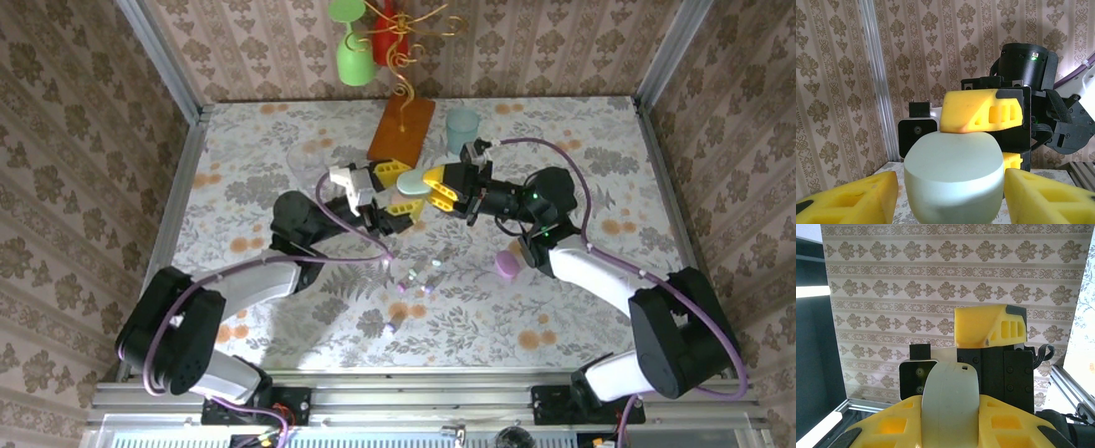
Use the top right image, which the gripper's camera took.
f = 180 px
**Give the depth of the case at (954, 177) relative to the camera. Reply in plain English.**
From the viewpoint of this photo, the case at (954, 177) is 58 millimeters away.

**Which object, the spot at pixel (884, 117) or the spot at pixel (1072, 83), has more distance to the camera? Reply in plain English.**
Of the spot at pixel (884, 117) and the spot at pixel (1072, 83), the more remote from the camera is the spot at pixel (884, 117).

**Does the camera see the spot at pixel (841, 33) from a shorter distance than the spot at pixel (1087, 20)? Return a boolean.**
false

